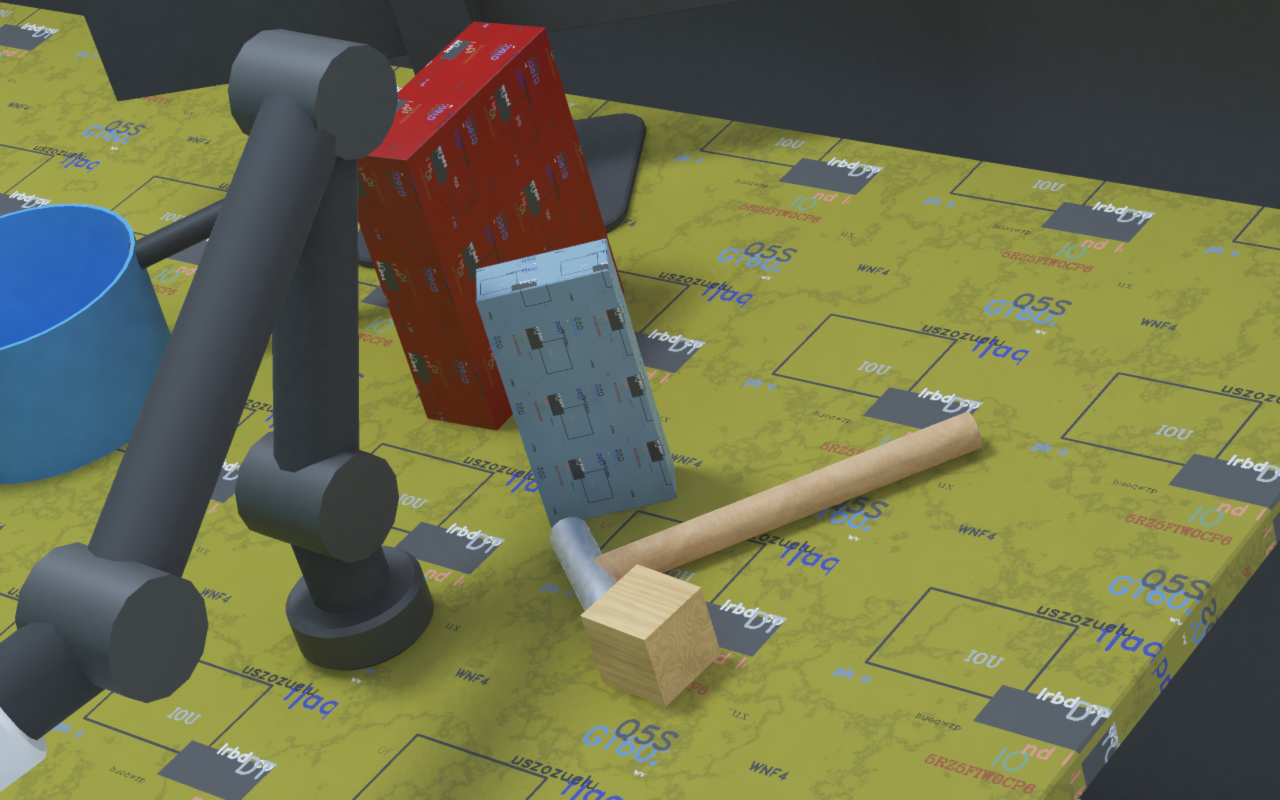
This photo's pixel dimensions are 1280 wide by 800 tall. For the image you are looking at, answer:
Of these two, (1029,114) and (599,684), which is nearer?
(599,684)

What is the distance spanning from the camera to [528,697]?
1.940 m

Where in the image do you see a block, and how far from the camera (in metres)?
[651,634], 1.874 metres

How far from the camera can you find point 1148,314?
83.06 inches

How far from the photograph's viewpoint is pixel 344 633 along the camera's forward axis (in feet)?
6.514

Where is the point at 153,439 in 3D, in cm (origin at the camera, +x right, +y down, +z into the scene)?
(-26.8, 2.2, 172.5)

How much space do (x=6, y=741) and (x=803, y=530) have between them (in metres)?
0.574

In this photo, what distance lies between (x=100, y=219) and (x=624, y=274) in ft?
1.311

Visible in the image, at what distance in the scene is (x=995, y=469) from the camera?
2.012 meters

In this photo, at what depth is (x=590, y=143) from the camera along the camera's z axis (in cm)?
246.9

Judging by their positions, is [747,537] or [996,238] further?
[996,238]

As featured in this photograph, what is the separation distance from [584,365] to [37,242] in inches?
22.96

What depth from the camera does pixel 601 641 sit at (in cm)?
190.6

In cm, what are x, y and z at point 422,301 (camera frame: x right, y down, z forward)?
(-14.9, -6.7, 214.5)

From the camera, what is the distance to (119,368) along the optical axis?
2.273 metres

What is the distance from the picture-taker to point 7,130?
9.080 ft

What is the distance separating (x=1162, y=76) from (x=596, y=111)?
1.594 ft

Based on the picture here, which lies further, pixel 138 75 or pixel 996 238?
pixel 138 75
